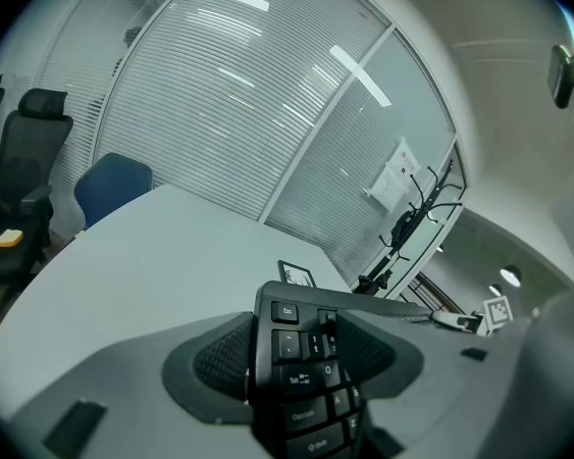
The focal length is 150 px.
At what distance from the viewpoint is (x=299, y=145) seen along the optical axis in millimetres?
733

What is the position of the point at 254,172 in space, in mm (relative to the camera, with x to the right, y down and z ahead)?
(-167, -289, 752)

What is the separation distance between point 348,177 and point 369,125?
0.348 meters

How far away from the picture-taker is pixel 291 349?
3.44 inches

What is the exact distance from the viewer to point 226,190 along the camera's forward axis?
29.87 inches

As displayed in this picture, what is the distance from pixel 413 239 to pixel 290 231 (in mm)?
1482

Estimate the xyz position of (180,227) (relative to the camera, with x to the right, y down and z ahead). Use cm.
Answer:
(-34.9, -0.7, 45.2)

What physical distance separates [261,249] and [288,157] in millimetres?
484

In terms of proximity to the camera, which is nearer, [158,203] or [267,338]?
[267,338]

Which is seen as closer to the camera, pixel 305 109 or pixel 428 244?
pixel 305 109

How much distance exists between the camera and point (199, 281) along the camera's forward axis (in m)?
0.331

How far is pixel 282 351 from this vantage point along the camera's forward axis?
8.4cm

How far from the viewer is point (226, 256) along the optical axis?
46.5cm

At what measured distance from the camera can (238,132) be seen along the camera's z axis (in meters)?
0.645

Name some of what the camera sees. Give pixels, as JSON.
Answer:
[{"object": "keyboard", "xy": [302, 402]}]

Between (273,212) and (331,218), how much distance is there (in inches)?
15.20

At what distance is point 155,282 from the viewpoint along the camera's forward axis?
0.259 m

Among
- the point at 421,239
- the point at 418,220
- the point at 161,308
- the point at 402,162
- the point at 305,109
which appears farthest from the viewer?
the point at 421,239
